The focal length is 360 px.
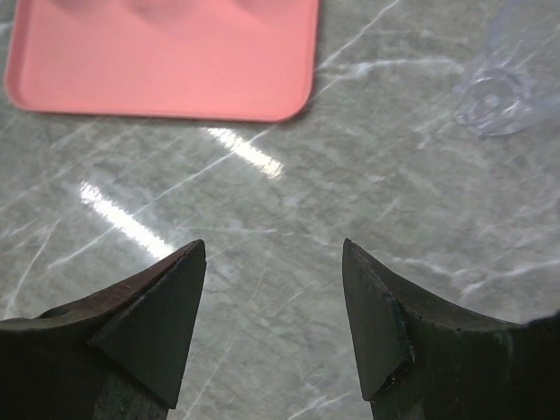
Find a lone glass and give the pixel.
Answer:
(498,91)

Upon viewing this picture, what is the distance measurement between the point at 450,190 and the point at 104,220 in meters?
0.319

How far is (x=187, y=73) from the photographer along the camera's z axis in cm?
34.1

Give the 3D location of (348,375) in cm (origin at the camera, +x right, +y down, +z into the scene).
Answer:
(5.8, 14.1, 30.0)

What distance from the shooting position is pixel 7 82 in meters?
0.354

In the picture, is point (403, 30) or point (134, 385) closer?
point (134, 385)

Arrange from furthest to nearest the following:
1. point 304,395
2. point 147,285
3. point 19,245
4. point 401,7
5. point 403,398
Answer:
1. point 19,245
2. point 401,7
3. point 304,395
4. point 147,285
5. point 403,398

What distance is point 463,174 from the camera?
0.305 metres

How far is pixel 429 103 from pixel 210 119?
200mm

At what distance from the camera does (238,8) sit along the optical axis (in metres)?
0.341

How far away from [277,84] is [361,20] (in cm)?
10.0

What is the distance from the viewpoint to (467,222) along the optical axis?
301 mm

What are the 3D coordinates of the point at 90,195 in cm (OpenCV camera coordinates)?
(-18.4, -1.4, 34.4)

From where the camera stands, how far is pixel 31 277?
34.3 centimetres

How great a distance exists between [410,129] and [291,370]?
0.236 meters

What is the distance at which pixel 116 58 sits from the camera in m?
0.352

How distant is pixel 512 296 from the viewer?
291 mm

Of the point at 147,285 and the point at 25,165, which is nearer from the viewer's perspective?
the point at 147,285
